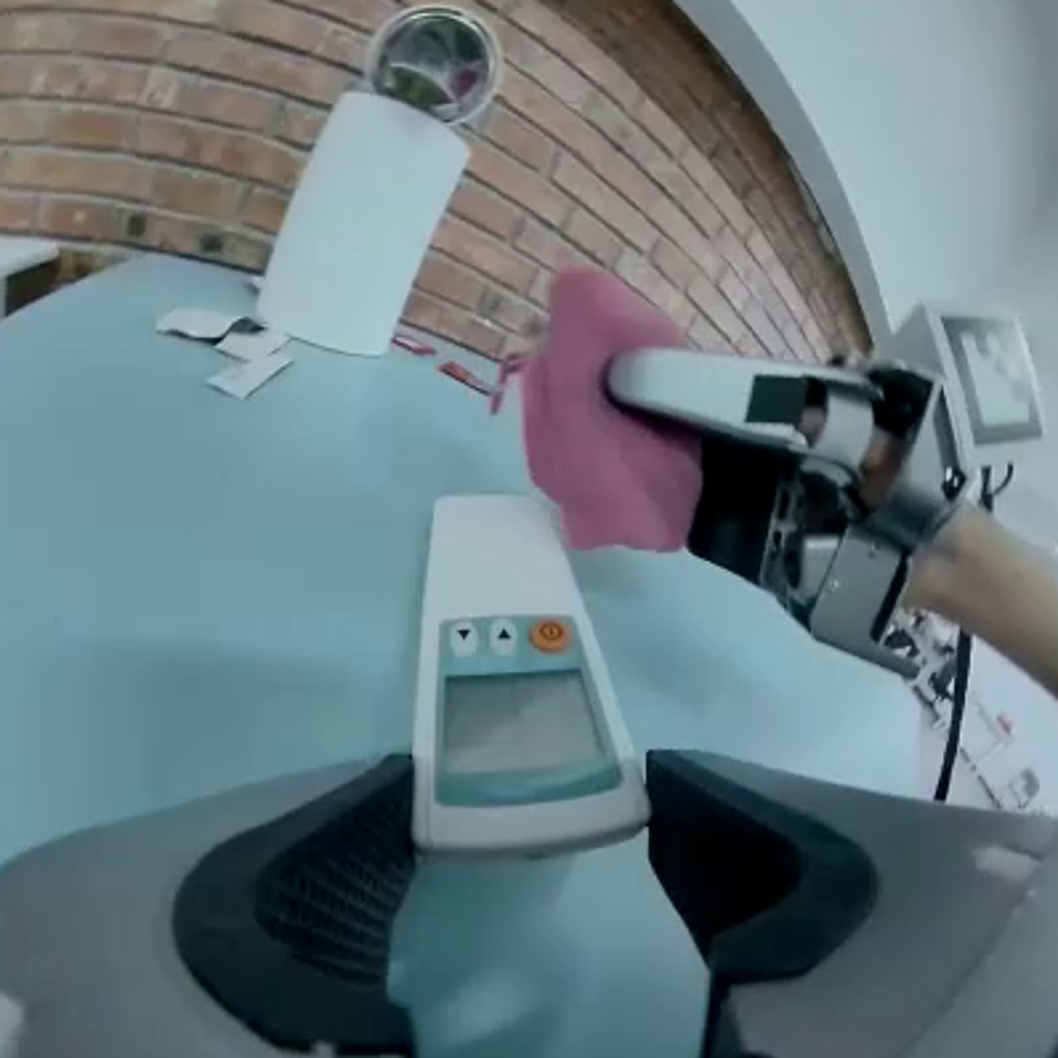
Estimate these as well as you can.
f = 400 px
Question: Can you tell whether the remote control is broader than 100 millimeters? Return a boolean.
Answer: false

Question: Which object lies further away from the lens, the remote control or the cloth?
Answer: the cloth

